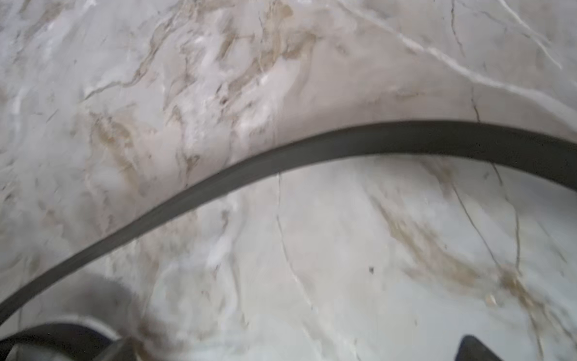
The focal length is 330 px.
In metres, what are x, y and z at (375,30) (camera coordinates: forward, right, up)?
(0.216, 0.059, 0.094)

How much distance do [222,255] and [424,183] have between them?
0.135 meters

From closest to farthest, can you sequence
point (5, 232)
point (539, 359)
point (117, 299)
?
point (539, 359) → point (117, 299) → point (5, 232)

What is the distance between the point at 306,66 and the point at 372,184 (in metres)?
0.088

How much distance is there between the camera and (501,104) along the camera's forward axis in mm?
191

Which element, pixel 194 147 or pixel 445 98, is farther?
pixel 194 147

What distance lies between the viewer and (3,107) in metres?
0.282

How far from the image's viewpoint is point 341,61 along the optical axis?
0.218 m

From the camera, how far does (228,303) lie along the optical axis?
0.212 meters

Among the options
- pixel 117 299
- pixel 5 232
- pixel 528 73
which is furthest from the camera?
pixel 5 232

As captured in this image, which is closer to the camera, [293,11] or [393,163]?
[393,163]

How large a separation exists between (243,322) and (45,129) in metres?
0.217

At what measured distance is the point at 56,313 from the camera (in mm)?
241

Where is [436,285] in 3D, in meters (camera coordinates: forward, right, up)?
(0.185, 0.084, -0.055)

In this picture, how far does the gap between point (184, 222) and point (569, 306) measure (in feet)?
0.753

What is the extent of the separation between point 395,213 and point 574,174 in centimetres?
9.3

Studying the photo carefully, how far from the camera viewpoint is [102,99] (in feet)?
0.852

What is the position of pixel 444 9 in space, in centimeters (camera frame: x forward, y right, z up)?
(20.7, 10.2, 10.4)

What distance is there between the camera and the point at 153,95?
0.249 m

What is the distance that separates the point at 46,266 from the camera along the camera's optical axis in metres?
0.248

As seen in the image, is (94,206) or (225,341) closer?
(225,341)

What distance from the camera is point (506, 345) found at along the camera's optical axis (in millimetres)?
174

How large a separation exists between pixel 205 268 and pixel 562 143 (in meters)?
0.217
